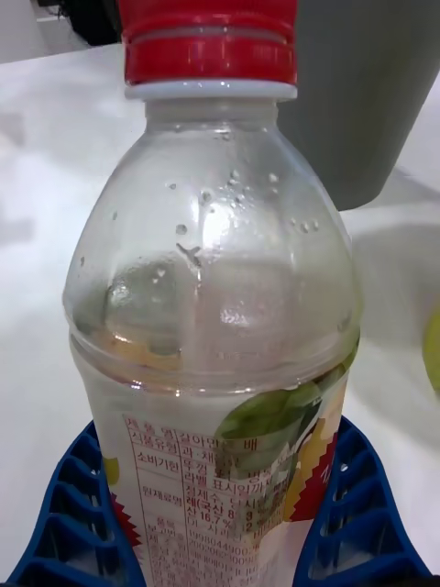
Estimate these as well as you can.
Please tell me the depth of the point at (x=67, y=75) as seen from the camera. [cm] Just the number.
65.4
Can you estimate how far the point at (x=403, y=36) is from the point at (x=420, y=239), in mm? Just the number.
172
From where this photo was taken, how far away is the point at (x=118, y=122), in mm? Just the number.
527
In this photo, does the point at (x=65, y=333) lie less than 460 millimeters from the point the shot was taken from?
yes
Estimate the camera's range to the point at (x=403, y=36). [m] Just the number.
0.252
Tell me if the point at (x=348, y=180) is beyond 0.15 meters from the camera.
yes
